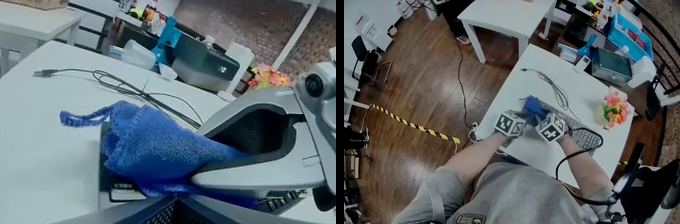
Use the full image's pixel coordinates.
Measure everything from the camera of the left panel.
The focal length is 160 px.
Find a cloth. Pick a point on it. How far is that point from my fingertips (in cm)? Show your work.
Where the fingertips would meet: at (184, 194), depth: about 11.0 cm
Cloth: at (145, 145), depth: about 10.2 cm
Ahead = object depth - fingertip depth = 10.2 - 11.0 = -0.8 cm
Right of the fingertips: about -2.6 cm
Down from the fingertips: about -3.7 cm
Straight-line distance = sqrt(ahead^2 + right^2 + down^2) = sqrt((-0.8)^2 + (-2.6)^2 + (-3.7)^2) = 4.6 cm
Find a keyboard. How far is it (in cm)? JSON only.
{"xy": [120, 187], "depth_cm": 11.4}
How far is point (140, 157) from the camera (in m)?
0.10
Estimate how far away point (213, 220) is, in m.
0.07
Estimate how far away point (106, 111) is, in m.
0.12
